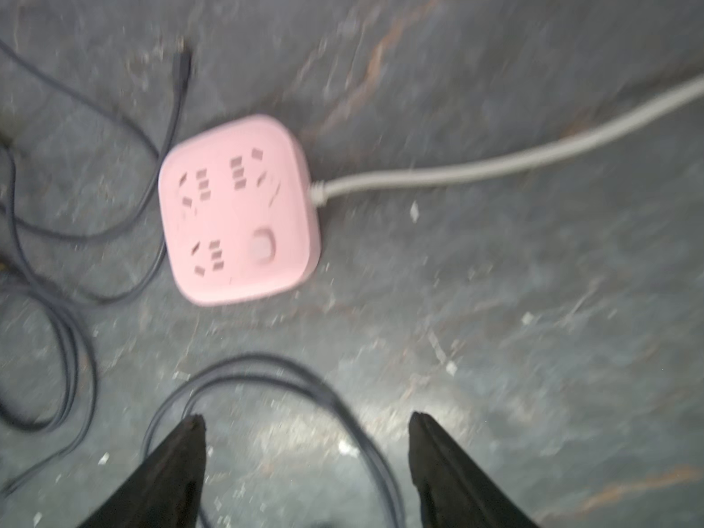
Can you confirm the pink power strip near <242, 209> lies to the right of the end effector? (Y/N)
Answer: N
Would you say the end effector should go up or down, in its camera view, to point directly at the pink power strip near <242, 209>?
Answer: up
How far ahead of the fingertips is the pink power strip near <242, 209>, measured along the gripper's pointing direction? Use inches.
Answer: 4.4in
